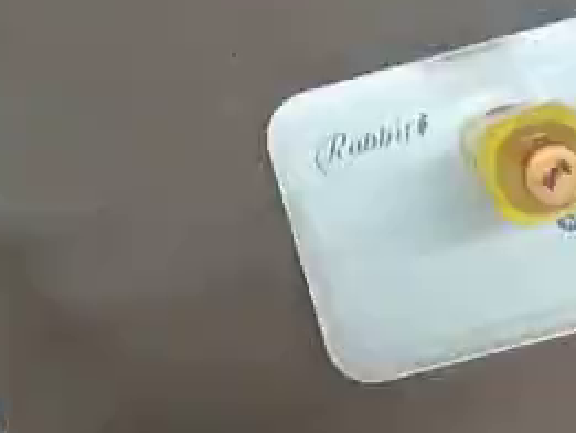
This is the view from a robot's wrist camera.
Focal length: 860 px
Q: If I'm looking through this camera, how far away is point 157,226?
A: roughly 658 millimeters
Q: Along the viewing direction, how far away is point 468,9?
A: roughly 596 millimeters
Q: Let me know the depth of the yellow pear bottle at 537,166.
A: roughly 396 millimeters
Q: How far does point 433,27 lie from the point of view of this shot?
A: roughly 602 millimeters
